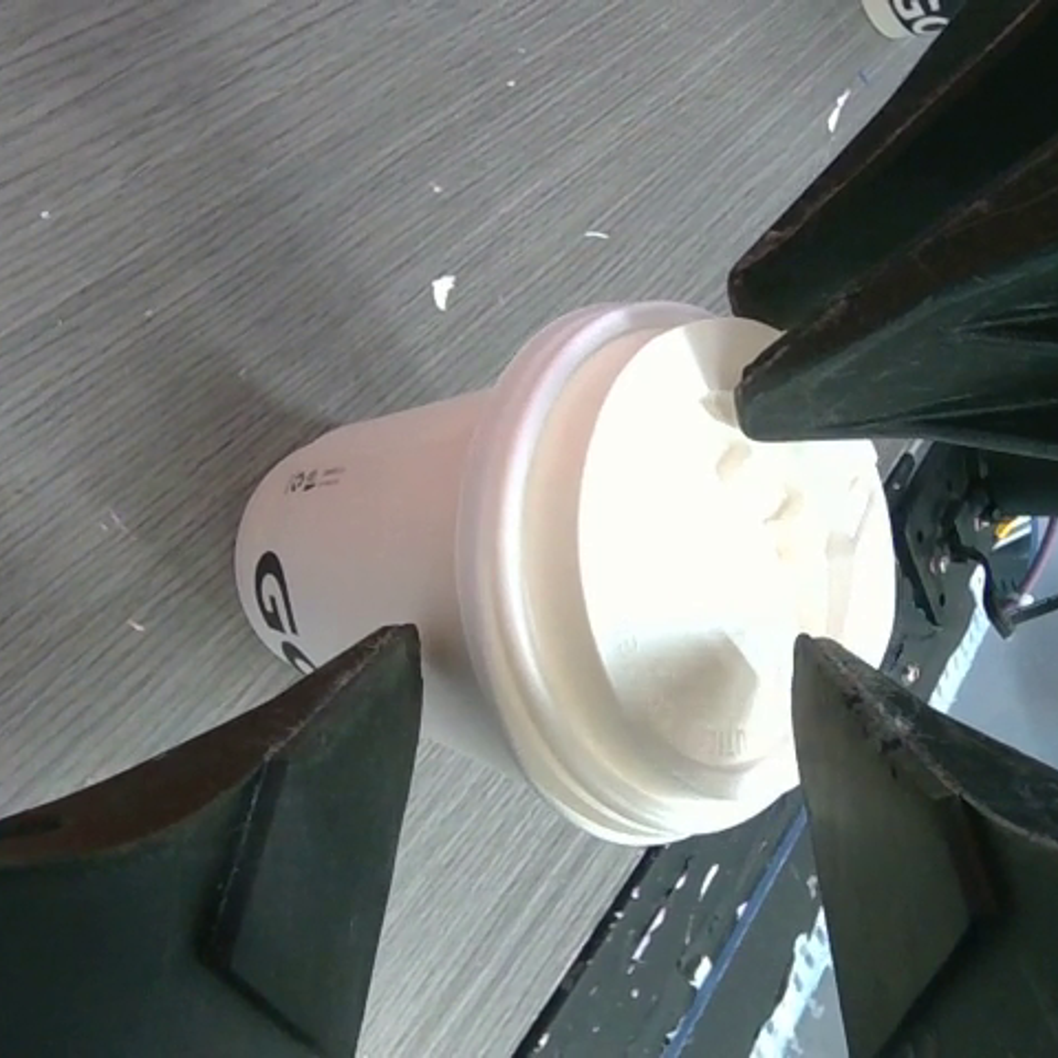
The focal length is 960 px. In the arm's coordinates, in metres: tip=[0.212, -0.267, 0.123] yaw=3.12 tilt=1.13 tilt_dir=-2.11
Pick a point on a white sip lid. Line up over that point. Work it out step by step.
White sip lid: pixel (693, 549)
Going straight down, the gripper lands at: (603, 649)
Gap right in the image ≈ 0.006 m
Gap up in the image ≈ 0.015 m
Image right, in the arm's axes = (cos(yaw), sin(yaw)) = (cos(3.12), sin(3.12)) = (-1.000, 0.022)
Image up, in the arm's axes = (-sin(yaw), cos(yaw)) = (-0.022, -1.000)
Move = gap right × image right + gap up × image up = 0.006 × (-1.000, 0.022) + 0.015 × (-0.022, -1.000) = (-0.006, -0.015) m
New position = tip + move = (0.212, -0.267) + (-0.006, -0.015) = (0.206, -0.282) m
Length of the move = √((-0.006)² + (-0.015)²) = 0.016 m
Lined up already (within 0.02 m)? 0.016 < 0.02, so yes
